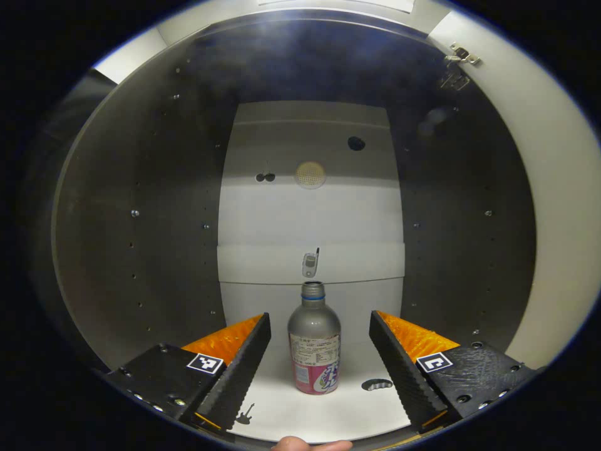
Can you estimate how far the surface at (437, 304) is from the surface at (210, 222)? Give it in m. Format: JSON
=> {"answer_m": 0.373}
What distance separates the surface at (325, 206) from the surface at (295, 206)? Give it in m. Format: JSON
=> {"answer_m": 0.052}
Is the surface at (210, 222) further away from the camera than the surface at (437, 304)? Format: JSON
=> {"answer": true}
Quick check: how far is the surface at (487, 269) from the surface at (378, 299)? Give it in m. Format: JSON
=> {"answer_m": 0.214}
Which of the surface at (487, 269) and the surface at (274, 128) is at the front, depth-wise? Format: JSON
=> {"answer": "surface at (487, 269)"}
